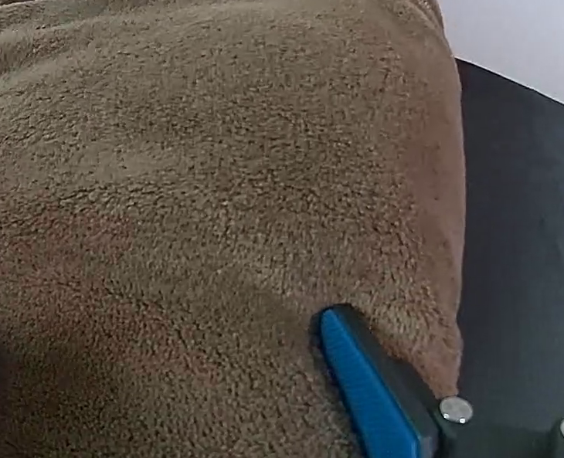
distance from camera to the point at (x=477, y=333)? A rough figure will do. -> ~0.20m
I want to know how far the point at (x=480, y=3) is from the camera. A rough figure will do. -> ~1.27m
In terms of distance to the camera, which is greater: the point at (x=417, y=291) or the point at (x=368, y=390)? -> the point at (x=417, y=291)
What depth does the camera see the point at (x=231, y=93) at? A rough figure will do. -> ~0.13m
